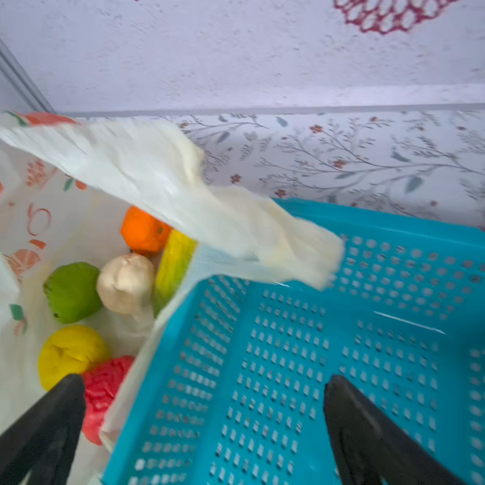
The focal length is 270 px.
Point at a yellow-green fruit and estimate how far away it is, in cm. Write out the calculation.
Location: (69, 285)
Edge pixels: (66, 265), (84, 318)
Apparent size = √((84 − 66)² + (318 − 265)²) = 56 px
Real size ≈ 6.6 cm
Distance from the camera = focal length × real size ÷ apparent size = 270 × 6.6 ÷ 56 = 31.8 cm
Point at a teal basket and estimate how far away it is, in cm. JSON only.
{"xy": [452, 317], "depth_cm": 24.1}
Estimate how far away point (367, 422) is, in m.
0.07
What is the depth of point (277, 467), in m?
0.24
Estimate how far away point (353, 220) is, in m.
0.23
